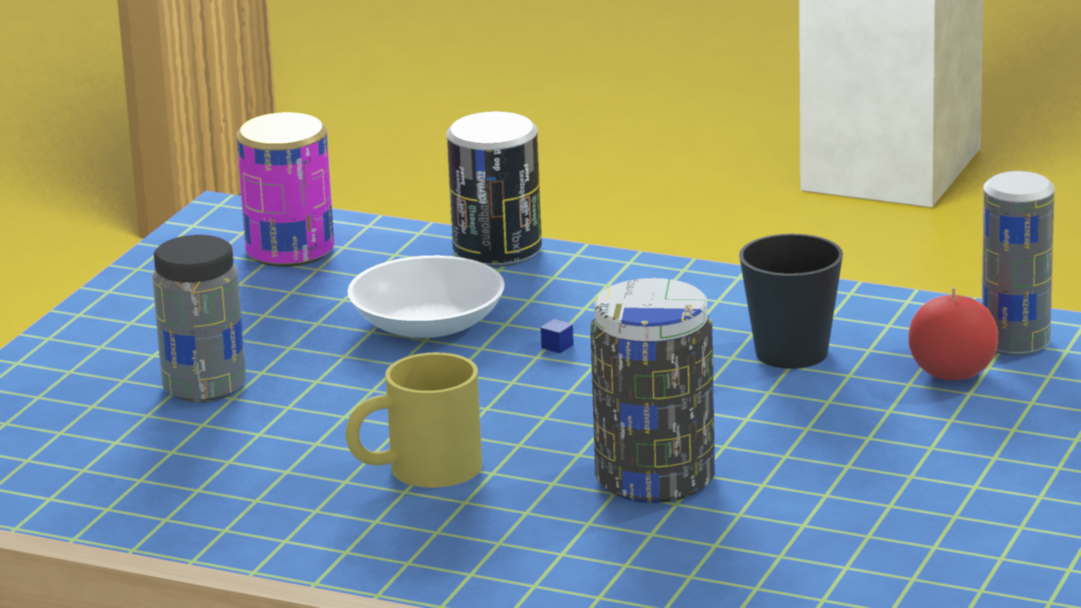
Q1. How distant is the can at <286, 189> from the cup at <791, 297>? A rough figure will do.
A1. 0.5 metres.

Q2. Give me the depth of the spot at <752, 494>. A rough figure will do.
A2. 2.5 metres.

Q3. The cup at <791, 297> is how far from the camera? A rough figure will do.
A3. 2.6 metres.

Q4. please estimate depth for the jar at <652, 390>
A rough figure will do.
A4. 2.4 metres.

